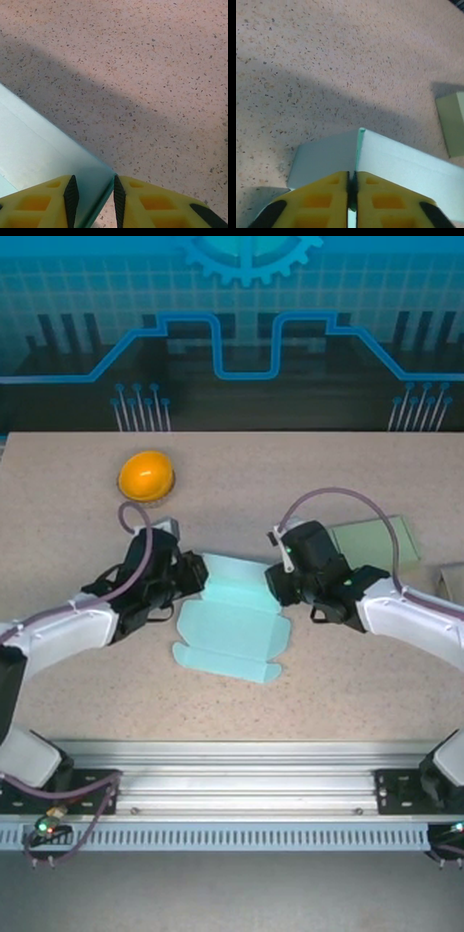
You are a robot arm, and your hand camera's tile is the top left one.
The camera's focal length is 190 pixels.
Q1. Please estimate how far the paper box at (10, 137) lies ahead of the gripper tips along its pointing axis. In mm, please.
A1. Approx. 21 millimetres.

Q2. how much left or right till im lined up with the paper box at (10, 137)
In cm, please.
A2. 5 centimetres to the left.

